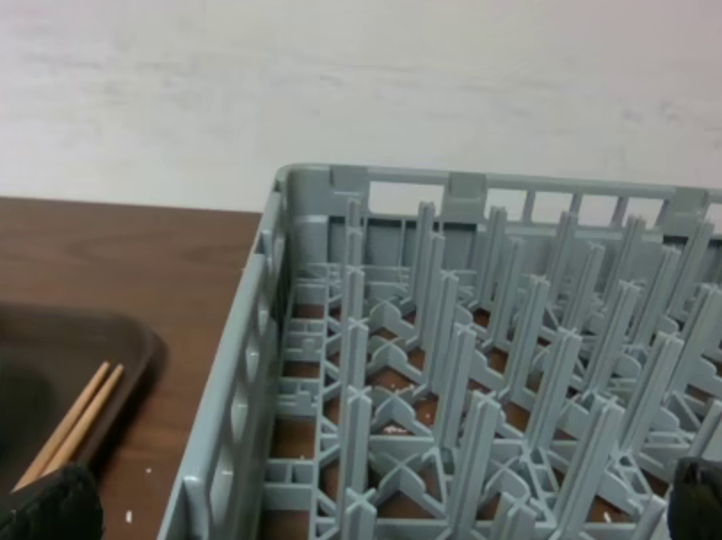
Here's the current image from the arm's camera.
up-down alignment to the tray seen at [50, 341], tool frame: Down 11.6cm.
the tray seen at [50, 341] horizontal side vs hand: Left.
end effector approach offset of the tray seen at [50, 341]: 27.0cm.
